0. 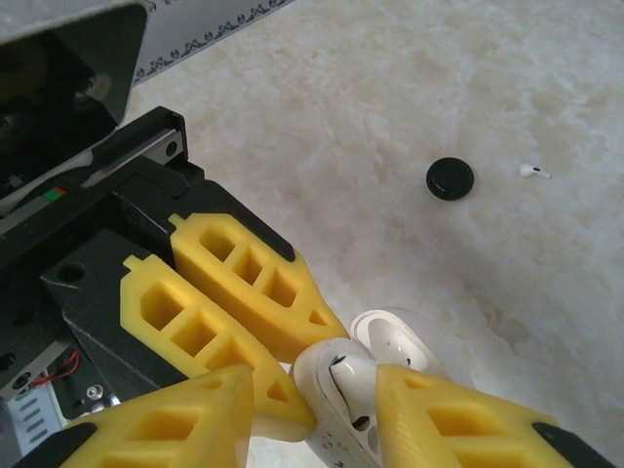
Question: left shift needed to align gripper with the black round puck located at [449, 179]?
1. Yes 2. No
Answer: 2. No

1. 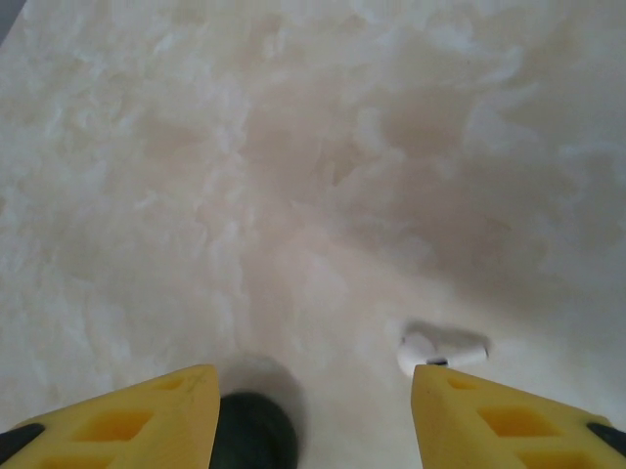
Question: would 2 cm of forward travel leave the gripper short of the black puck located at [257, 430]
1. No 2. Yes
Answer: 2. Yes

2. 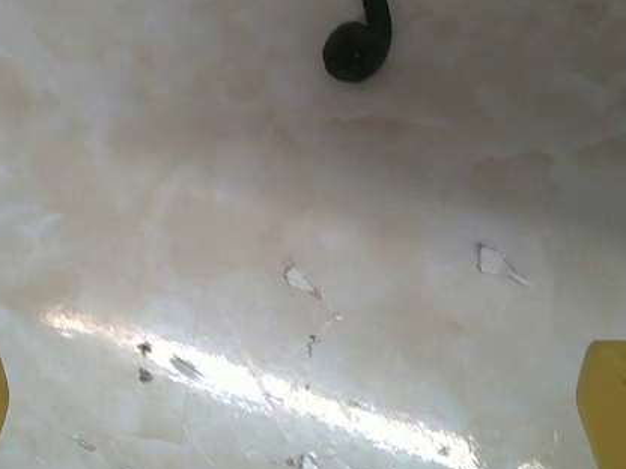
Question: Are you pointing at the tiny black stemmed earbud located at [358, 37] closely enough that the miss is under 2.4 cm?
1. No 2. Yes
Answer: 1. No

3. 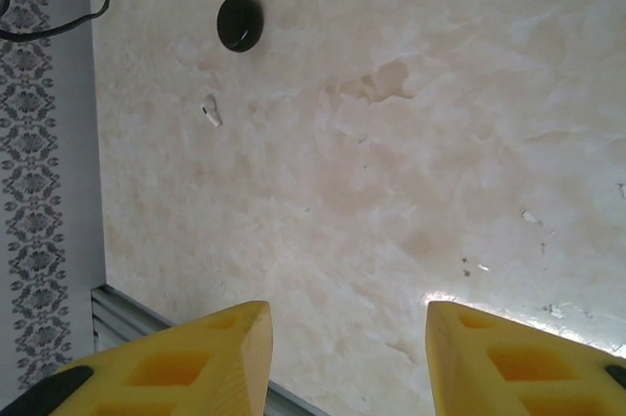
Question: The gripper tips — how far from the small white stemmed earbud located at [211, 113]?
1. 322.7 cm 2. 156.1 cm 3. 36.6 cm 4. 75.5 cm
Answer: 3. 36.6 cm

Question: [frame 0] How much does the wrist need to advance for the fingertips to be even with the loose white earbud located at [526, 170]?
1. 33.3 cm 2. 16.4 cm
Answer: 1. 33.3 cm

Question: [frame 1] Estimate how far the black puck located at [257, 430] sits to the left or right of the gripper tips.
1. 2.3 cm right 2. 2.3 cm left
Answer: 2. 2.3 cm left

